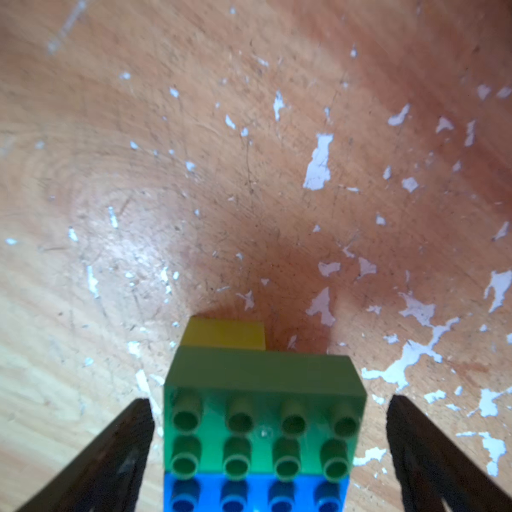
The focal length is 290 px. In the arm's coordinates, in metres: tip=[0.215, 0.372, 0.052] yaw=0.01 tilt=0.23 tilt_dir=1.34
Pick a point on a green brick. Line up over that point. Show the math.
Green brick: pixel (264, 425)
Where the gripper would land: (274, 414)
Gap right in the image ≈ -0.003 m
Gap up in the image ≈ 0.002 m
Image right, in the arm's axes = (cos(yaw), sin(yaw)) = (cos(0.01), sin(0.01)) = (1.000, 0.010)
Image up, in the arm's axes = (-sin(yaw), cos(yaw)) = (-0.010, 1.000)
Move = gap right × image right + gap up × image up = -0.003 × (1.000, 0.010) + 0.002 × (-0.010, 1.000) = (-0.003, 0.002) m
Target = tip + move = (0.215, 0.372) + (-0.003, 0.002) = (0.212, 0.374) m
Length of the move = √((-0.003)² + 0.002²) = 0.004 m
Lined up before the move (within 0.02 m)? 0.004 < 0.02, so yes
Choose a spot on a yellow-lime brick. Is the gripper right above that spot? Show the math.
Yellow-lime brick: pixel (225, 333)
Where the gripper would land: (274, 414)
Gap right in the image ≈ -0.018 m
Gap up in the image ≈ 0.015 m
Image right, in the arm's axes = (cos(yaw), sin(yaw)) = (cos(0.01), sin(0.01)) = (1.000, 0.010)
Image up, in the arm's axes = (-sin(yaw), cos(yaw)) = (-0.010, 1.000)
Move = gap right × image right + gap up × image up = -0.018 × (1.000, 0.010) + 0.015 × (-0.010, 1.000) = (-0.018, 0.015) m
Target = tip + move = (0.215, 0.372) + (-0.018, 0.015) = (0.197, 0.387) m
Length of the move = √((-0.018)² + 0.015²) = 0.023 m
Lined up (within 0.02 m)? 0.023 ≥ 0.02, so no
